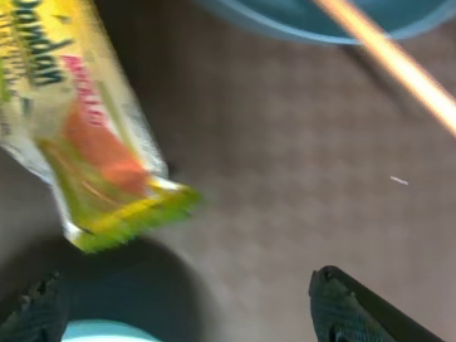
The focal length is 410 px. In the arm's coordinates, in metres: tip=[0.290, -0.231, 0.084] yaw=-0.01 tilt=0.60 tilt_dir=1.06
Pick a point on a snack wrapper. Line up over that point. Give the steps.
Snack wrapper: pixel (63, 115)
Where the gripper would land: (128, 242)
Error right in the image ≈ -0.025 m
Error up in the image ≈ 0.051 m
Image right, in the arm's axes = (cos(yaw), sin(yaw)) = (cos(-0.01), sin(-0.01)) = (1.000, -0.010)
Image up, in the arm's axes = (-sin(yaw), cos(yaw)) = (0.010, 1.000)
Move = error right · image right + error up · image up = -0.025 · (1.000, -0.010) + 0.051 · (0.010, 1.000) = (-0.024, 0.051) m
Target = tip + move = (0.290, -0.231) + (-0.024, 0.051) = (0.266, -0.180) m
Length of the move = √((-0.024)² + 0.051²) = 0.056 m
Lined up before the move (within 0.02 m)? 0.056 ≥ 0.02, so no
